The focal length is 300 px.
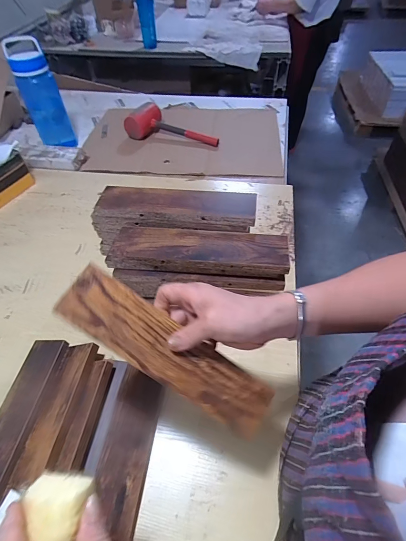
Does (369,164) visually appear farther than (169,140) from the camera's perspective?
Yes

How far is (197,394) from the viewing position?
31.2 cm

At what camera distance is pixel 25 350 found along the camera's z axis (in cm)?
51.1

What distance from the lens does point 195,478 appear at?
388 mm

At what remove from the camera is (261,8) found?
2151 millimetres

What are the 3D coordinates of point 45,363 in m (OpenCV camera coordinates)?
(-0.249, 0.146, 0.471)

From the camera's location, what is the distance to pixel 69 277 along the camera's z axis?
0.621 m

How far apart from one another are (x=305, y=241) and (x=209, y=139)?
1.174 metres

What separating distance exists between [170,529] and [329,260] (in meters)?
1.707

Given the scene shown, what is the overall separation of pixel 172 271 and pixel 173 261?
0.077 ft

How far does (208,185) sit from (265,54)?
1280 mm

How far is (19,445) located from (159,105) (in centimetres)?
124.4

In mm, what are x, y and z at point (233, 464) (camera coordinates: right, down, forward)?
(41, 257, 396)

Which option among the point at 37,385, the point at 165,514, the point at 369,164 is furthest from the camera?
the point at 369,164

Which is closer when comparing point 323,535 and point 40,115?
point 323,535

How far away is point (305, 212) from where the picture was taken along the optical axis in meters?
2.104

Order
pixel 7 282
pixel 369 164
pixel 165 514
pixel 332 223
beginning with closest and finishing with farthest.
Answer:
pixel 165 514 < pixel 7 282 < pixel 332 223 < pixel 369 164

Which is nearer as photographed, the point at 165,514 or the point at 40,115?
the point at 165,514

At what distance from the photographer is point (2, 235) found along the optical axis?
0.713m

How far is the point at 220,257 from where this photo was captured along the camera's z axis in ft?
1.328

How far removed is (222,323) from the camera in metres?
0.287

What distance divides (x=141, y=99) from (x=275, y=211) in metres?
0.905

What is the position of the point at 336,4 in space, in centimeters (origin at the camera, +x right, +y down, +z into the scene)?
(87.7, -174.9, 195.7)
